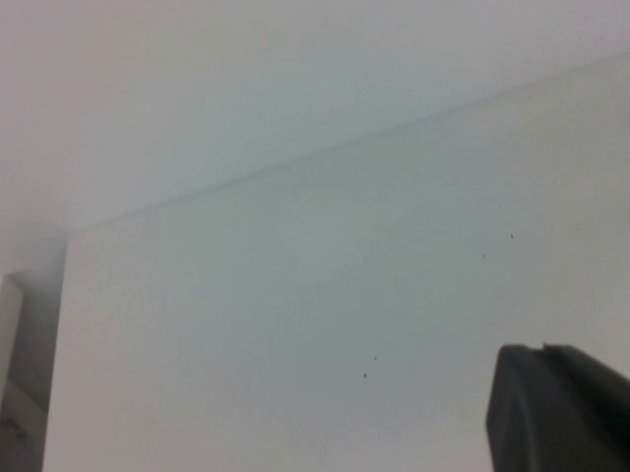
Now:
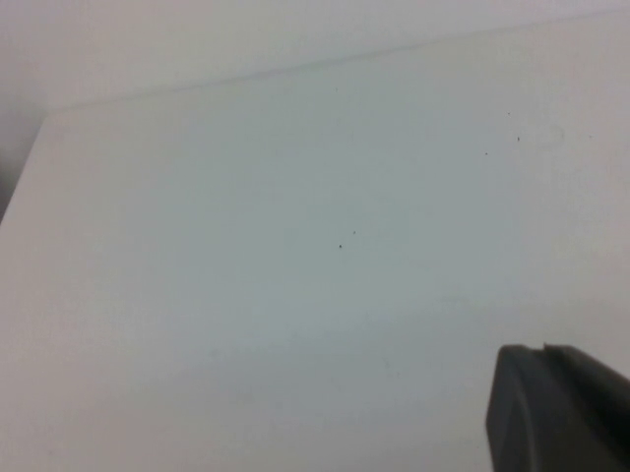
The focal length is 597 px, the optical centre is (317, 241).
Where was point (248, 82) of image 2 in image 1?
[251, 185]
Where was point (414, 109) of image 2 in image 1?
[414, 210]
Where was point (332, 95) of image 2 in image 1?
[333, 197]
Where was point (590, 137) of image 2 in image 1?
[581, 234]
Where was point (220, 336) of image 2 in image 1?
out of view
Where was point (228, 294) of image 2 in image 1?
[278, 445]
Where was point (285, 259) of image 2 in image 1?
[323, 399]
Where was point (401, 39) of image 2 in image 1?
[389, 129]
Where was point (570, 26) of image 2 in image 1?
[547, 94]
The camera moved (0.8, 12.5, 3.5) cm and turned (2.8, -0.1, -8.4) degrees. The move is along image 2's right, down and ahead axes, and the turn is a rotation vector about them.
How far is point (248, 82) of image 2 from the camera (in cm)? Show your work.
In image 1: (251, 185)
Lens distortion: small
Without the rotation = (251, 185) rotated by (-2.8, 0.1, 8.4) degrees = (259, 205)
Parallax in y = 205 − 82 = 123 px
Pixels from centre = 205 − 241 = -36 px
Depth = (focal length × move down − pixels from centre × move ahead) ÷ parallax = (597 × 12.5 − (-36) × 3.5) ÷ 123 = (7462.5 − (-126)) ÷ 123 = 7588.5 ÷ 123 = 61.7 cm
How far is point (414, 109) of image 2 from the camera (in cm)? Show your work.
In image 1: (414, 210)
Lens distortion: small
Without the rotation = (414, 210) rotated by (-2.8, 0.1, 8.4) degrees = (416, 254)
Parallax in y = 254 − 109 = 145 px
Pixels from centre = 254 − 241 = 13 px
Depth = (focal length × move down − pixels from centre × move ahead) ÷ parallax = (597 × 12.5 − 13 × 3.5) ÷ 145 = (7462.5 − 45.5) ÷ 145 = 7417 ÷ 145 = 51.2 cm
